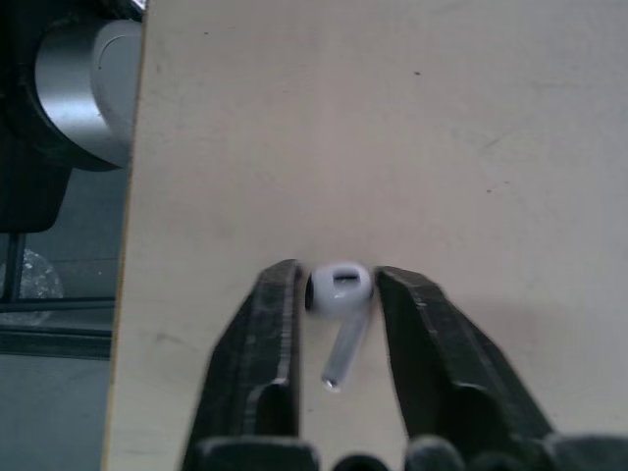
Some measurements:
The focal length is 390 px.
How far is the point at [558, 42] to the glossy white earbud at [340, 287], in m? 0.086 m
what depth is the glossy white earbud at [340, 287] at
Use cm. 9.3 cm
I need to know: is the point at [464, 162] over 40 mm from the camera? yes
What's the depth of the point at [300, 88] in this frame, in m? 0.101 m
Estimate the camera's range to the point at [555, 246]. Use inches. 3.8 in
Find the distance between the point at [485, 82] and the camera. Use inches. 3.9 in
